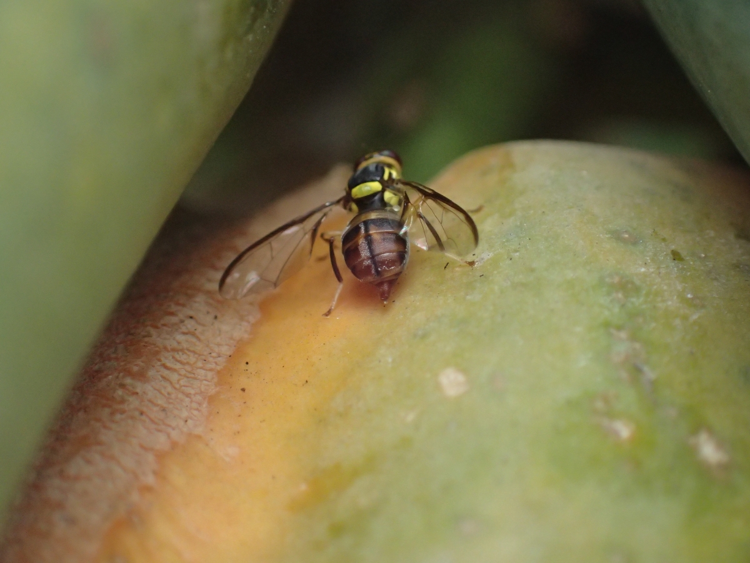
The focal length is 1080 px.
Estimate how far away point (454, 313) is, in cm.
4.2
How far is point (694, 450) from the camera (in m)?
0.038
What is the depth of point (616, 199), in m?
0.046
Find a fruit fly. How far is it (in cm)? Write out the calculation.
Pixel: (363, 233)
Opposite edges: (221, 276), (460, 206)
Apparent size = √((460 − 221)² + (276 − 206)²) = 249 px
Actual size ≈ 1.1 cm
Distance = focal length × actual size ÷ apparent size = 1080 × 1.1 ÷ 249 = 4.8 cm
